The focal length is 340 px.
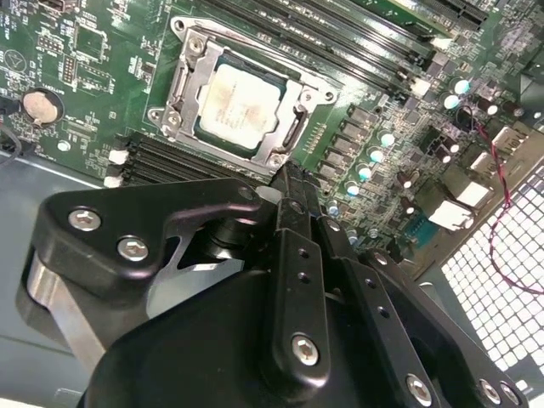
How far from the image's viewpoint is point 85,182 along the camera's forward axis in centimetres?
23.4

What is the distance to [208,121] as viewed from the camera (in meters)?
0.21

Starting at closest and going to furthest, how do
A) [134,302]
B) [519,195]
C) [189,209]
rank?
1. [134,302]
2. [189,209]
3. [519,195]

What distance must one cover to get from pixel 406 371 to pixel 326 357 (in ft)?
0.06

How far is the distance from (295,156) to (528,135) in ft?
0.46

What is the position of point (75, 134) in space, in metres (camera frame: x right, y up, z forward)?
(-0.129, 0.045, 0.221)

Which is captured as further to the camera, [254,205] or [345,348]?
[254,205]

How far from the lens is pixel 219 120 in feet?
0.67

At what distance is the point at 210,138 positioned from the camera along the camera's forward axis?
217mm

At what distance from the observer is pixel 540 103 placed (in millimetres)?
191

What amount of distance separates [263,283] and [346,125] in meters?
0.15

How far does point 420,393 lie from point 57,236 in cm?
7.5

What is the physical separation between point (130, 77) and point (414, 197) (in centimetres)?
20.3

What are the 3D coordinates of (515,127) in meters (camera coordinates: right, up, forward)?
(0.146, 0.045, 0.199)

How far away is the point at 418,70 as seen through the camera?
18.0 cm

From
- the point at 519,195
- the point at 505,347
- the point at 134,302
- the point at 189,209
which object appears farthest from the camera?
the point at 519,195

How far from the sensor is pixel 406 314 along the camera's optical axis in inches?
3.93

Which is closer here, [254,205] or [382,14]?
[254,205]

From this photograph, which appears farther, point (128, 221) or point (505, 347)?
point (505, 347)

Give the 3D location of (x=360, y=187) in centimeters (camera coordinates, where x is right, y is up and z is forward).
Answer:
(6.3, 1.1, 23.7)

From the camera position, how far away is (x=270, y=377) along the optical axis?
60 millimetres

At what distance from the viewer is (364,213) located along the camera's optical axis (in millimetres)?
249

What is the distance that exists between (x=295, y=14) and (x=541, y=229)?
17.0 cm
